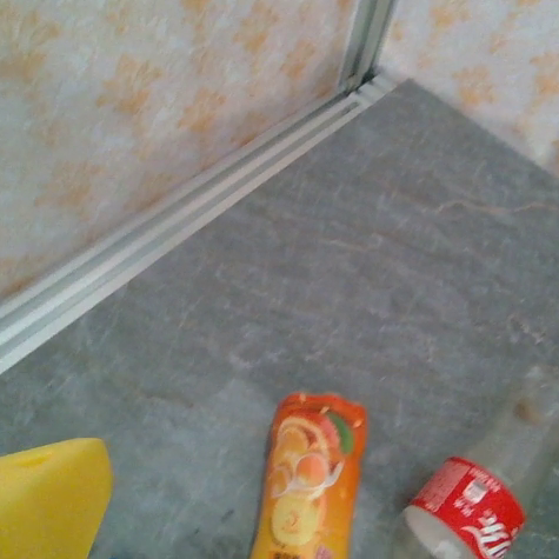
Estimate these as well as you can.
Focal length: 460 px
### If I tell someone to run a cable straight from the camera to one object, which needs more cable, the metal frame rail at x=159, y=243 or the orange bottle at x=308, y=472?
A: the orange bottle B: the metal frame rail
B

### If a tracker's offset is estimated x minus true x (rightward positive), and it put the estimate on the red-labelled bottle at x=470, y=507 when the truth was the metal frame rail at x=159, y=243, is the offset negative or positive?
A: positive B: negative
A

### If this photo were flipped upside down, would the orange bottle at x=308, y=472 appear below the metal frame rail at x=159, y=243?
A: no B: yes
A

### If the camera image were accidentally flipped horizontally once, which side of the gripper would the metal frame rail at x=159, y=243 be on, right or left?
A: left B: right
B

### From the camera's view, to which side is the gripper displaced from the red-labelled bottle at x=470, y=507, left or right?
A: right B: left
B

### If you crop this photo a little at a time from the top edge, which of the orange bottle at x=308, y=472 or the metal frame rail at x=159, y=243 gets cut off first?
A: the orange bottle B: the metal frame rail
B

